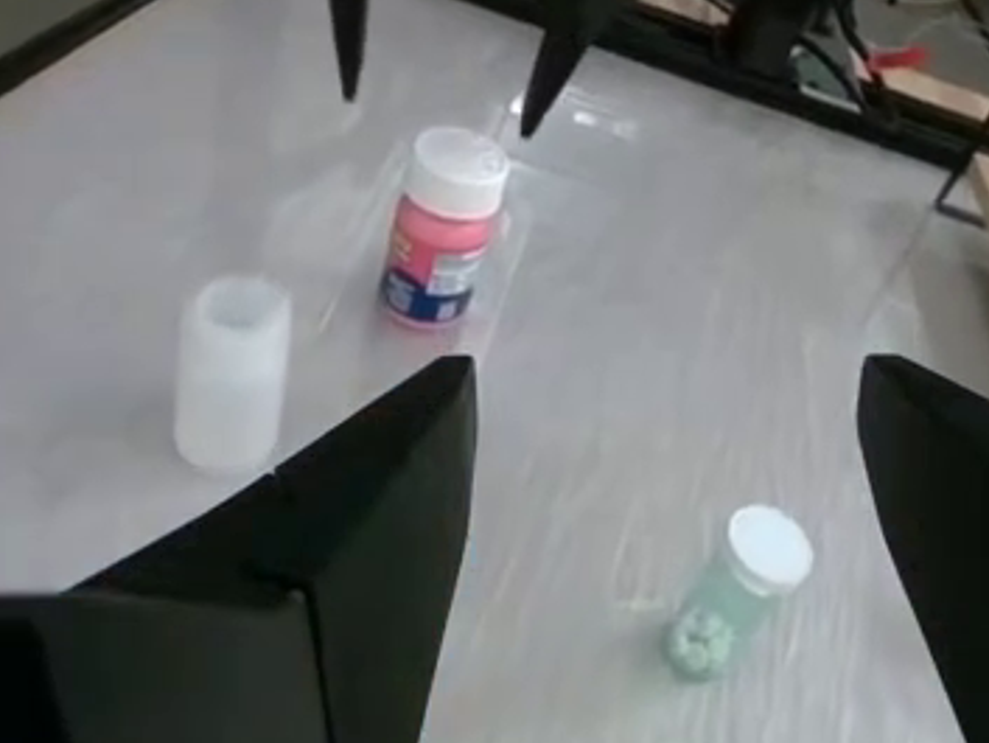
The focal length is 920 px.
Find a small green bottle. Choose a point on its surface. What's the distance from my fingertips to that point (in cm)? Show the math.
Where the fingertips would meet: pixel (693, 405), depth ≈ 10.9 cm
Small green bottle: pixel (724, 587), depth ≈ 26.8 cm
Forward = object depth - fingertip depth = 26.8 - 10.9 = 15.9 cm
Right of the fingertips ≈ 2.4 cm
Down from the fingertips ≈ 8.1 cm
Total distance = √(forward² + right² + down²) = √(15.9² + 2.4² + 8.1²) = 18.0 cm
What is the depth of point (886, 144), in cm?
64.7
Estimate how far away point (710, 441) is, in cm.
37.4
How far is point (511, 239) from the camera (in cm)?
44.1
